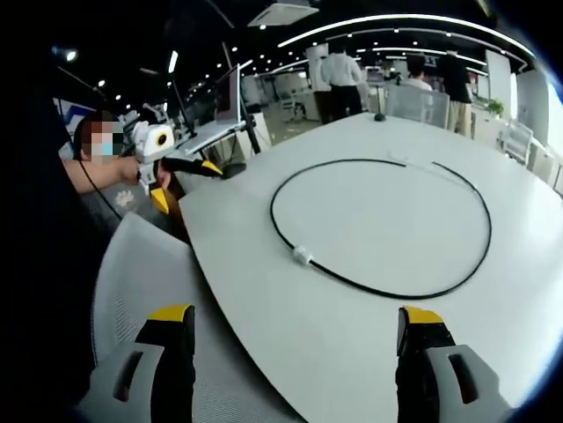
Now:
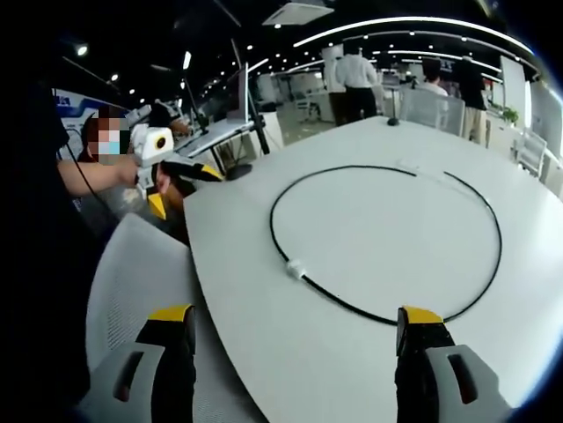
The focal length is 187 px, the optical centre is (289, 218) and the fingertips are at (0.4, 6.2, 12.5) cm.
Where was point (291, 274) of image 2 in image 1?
[297, 260]
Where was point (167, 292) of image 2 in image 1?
[170, 289]
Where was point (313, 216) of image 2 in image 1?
[312, 206]
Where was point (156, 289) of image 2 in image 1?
[160, 287]
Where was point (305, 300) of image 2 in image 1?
[313, 283]
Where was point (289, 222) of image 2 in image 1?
[290, 213]
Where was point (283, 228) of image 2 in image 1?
[285, 219]
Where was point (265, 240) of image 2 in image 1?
[267, 230]
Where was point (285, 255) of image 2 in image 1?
[290, 243]
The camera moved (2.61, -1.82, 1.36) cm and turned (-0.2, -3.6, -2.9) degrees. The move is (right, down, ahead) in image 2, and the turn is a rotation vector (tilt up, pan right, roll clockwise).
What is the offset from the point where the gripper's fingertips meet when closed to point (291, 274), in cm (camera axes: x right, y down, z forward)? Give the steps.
In image 1: (297, 260)
Lens distortion: small
With the camera's turn undone = (297, 260) rotated by (0.2, 3.6, 2.9) degrees = (307, 260)
Shift in x = 307 - 291 = 16 px
Pixels from centre = 307 - 289 = 18 px
Depth = (focal length × move right - pixels from centre × move ahead) / shift = (187 × 2.61 - 18 × 1.36) / 16 = (488.07 - 24.48) / 16 = 463.59 / 16 = 29.0 cm
Right of the camera ≈ 0.3 cm
Down from the camera ≈ 8.9 cm
From the fingertips = (right, down, depth) - fingertips = (0.3, 8.9, 29.0) - (0.4, 6.2, 12.5) = (-0.1, 2.7, 16.5) cm
Would closing now pinch that exact spot? no
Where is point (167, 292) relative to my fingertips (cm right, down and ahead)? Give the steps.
In image 1: (170, 289)
Lens distortion: too large to triangulate
Estimated depth ≈ 26.1 cm
Right of the camera ≈ -21.6 cm
Down from the camera ≈ 13.1 cm
From the fingertips = (right, down, depth) - fingertips = (-21.6, 13.1, 26.1) - (0.4, 6.2, 12.5) = (-22.0, 6.9, 13.6) cm
Would closing now pinch that exact spot? no
